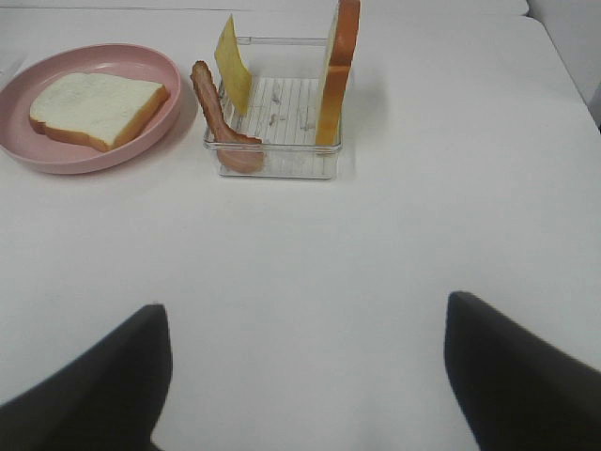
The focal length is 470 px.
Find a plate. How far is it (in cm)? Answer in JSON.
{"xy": [36, 150], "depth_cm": 50.2}
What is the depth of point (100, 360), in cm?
8.8
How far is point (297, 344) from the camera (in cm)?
36.5
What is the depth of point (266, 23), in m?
0.67
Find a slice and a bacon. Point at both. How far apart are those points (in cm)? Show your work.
Slice: at (99, 112), depth ≈ 50.7 cm
Bacon: at (245, 162), depth ≈ 46.5 cm
Gap across the image ≈ 17.1 cm
Depth gap = 50.7 − 46.5 = 4.2 cm
Straight-line distance = √(gap across the image² + depth gap²) = √(17.1² + 4.2²) = 17.6 cm
